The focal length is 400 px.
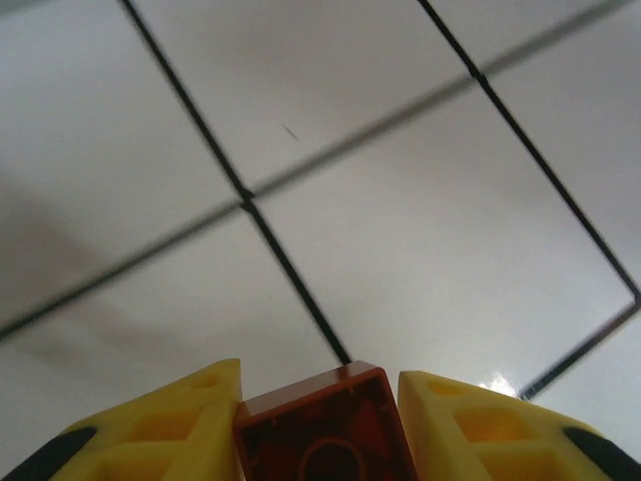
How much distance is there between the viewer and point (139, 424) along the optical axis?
2.75 inches

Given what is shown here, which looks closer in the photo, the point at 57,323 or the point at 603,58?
the point at 57,323

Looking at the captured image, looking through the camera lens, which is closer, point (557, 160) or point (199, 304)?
point (199, 304)

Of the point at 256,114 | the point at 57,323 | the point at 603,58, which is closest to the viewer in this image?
the point at 57,323

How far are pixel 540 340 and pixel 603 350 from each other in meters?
0.023

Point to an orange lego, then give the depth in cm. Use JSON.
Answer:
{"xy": [326, 432], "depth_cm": 7.7}

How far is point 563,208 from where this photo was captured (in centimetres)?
14.1

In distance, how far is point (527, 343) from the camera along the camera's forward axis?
12.9 centimetres

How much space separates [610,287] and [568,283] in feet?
0.052

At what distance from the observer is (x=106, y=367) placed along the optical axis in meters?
0.113

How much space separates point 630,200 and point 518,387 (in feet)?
0.272

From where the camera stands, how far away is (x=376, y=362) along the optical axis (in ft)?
0.400

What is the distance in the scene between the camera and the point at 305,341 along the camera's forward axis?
0.121 meters

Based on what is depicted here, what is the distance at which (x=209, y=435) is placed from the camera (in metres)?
0.064

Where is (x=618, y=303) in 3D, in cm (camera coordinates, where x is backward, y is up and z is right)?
(-13.5, -2.1, 10.4)

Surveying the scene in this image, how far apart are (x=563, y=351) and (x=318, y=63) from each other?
12.9cm

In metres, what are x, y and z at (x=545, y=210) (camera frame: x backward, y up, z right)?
(-0.140, 0.011, 0.081)

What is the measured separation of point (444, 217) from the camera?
0.135 metres
